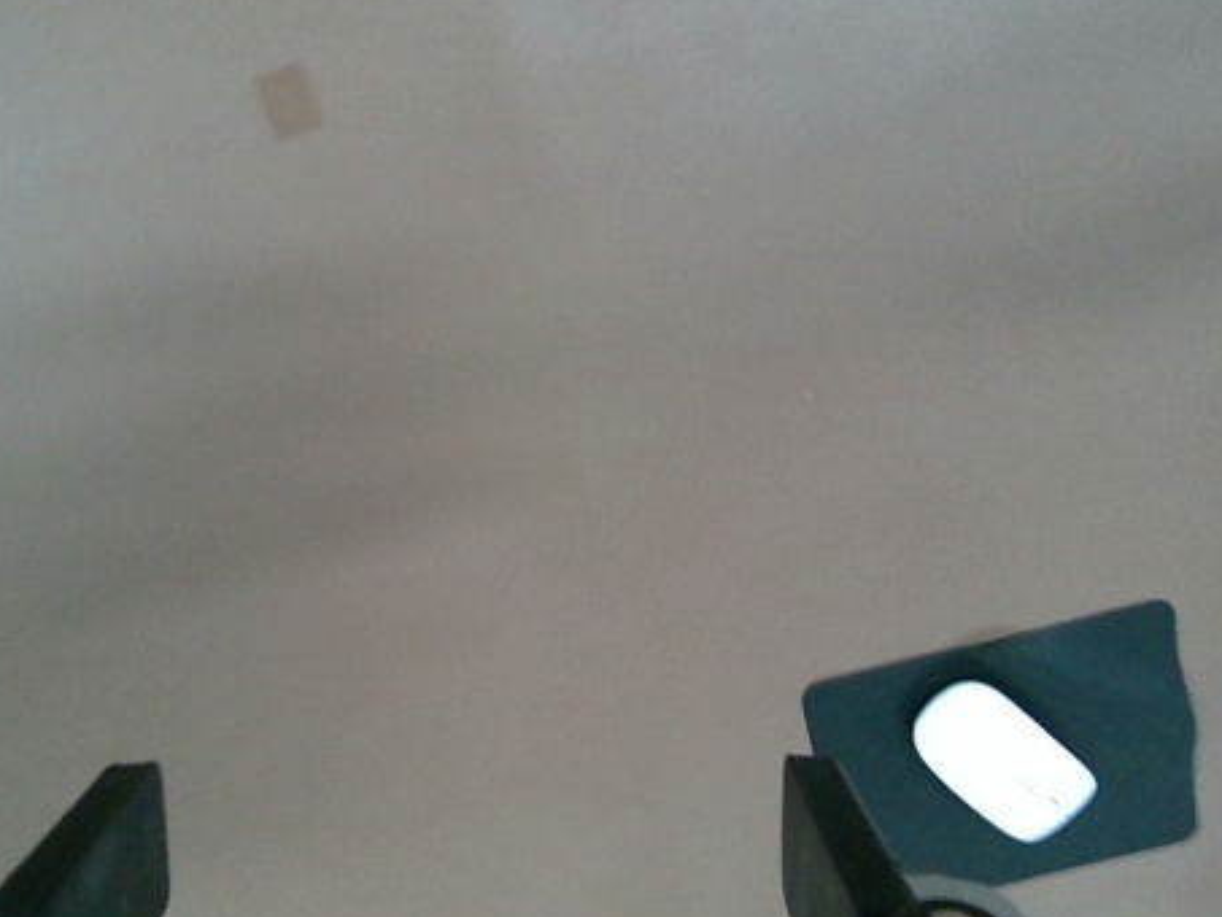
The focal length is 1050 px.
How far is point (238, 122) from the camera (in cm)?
47.6
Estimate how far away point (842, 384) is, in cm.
52.0
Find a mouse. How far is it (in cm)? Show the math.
Position in the image: (1002, 759)
Edges: (965, 800), (1035, 721)
Apparent span = sqrt((1035 - 965)^2 + (800 - 721)^2) = 106 px
Real span: about 5.6 cm
Distance = focal length * real span / apparent span = 1050 * 5.6 / 106 = 55.5 cm
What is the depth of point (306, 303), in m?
0.499
